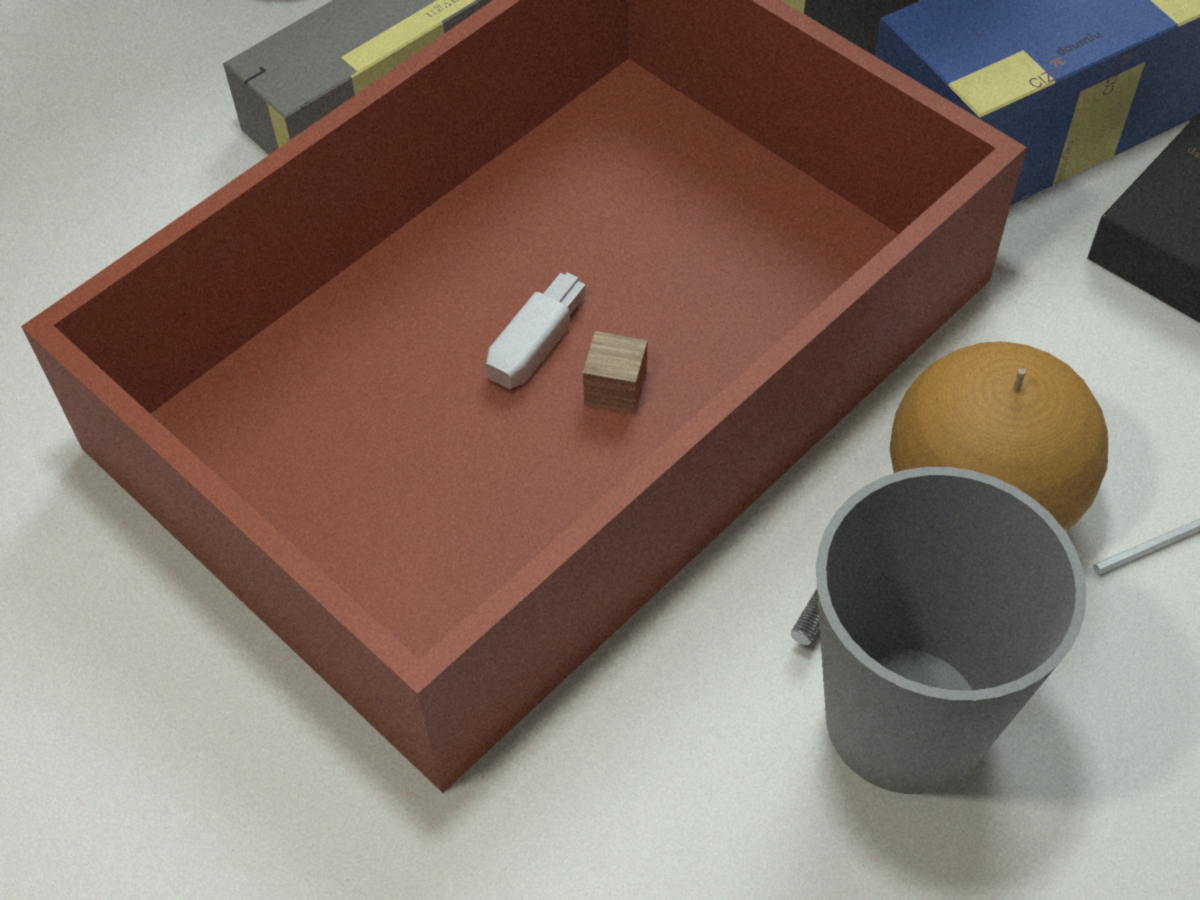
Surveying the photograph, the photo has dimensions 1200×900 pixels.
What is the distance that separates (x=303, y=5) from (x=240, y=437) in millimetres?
244

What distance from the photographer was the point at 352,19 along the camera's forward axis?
69.7 cm

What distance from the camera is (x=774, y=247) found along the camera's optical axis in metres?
0.670

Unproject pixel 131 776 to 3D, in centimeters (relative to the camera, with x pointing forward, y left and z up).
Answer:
(55.0, 15.6, -10.9)

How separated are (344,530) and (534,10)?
0.224 m

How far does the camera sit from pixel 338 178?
630mm

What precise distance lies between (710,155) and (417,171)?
0.126m

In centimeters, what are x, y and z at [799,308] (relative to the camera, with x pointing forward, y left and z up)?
(65.2, -7.9, 5.6)

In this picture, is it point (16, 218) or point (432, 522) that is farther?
point (16, 218)

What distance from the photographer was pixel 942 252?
59.9 centimetres

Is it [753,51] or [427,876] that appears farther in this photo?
[753,51]

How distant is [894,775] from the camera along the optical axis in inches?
20.70

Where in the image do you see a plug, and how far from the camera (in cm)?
[534, 332], 62.9 cm

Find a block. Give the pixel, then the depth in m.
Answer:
(615,372), 0.611 m

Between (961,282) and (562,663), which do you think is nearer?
(562,663)

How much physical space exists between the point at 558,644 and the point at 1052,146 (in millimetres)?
297

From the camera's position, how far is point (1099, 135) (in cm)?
67.8

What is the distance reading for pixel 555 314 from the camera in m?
0.634

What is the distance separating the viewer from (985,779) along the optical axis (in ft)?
1.781
